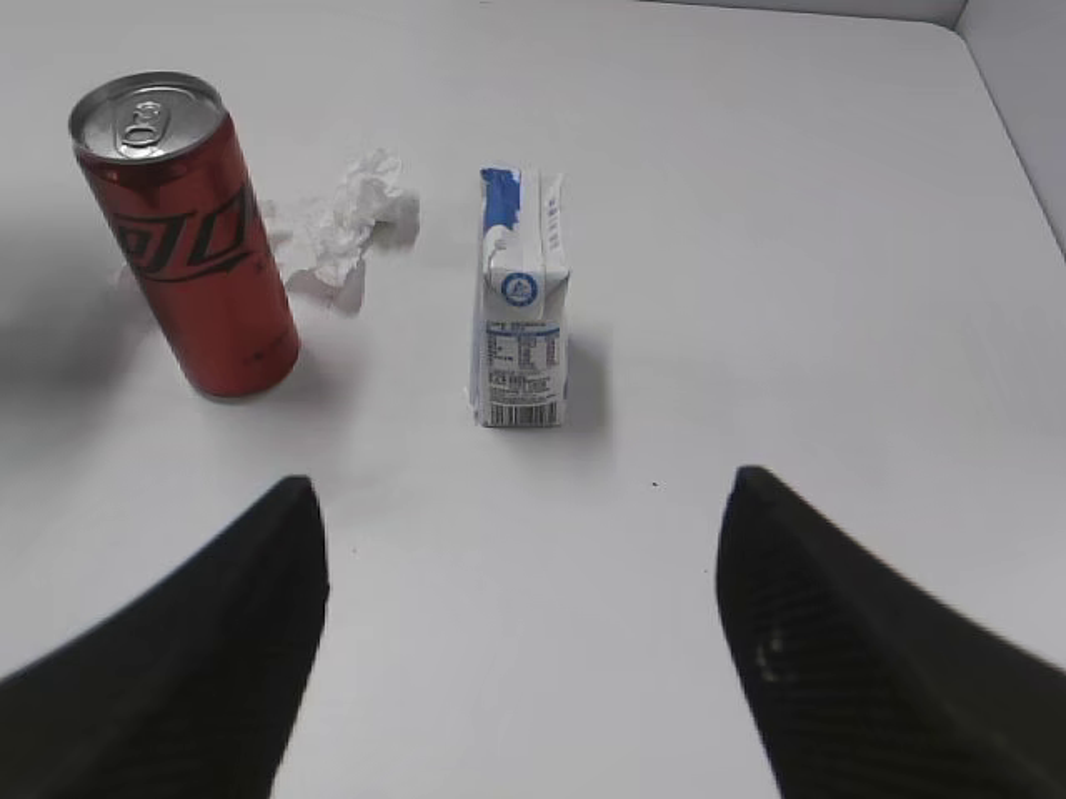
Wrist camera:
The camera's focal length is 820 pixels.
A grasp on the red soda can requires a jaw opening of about 54 mm.
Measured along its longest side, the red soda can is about 145 mm.
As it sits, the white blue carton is 103 mm tall.
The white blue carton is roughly 35 mm across.
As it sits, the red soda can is 141 mm tall.
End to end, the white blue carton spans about 117 mm.
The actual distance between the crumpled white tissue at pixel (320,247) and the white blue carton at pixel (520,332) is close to 145 mm.
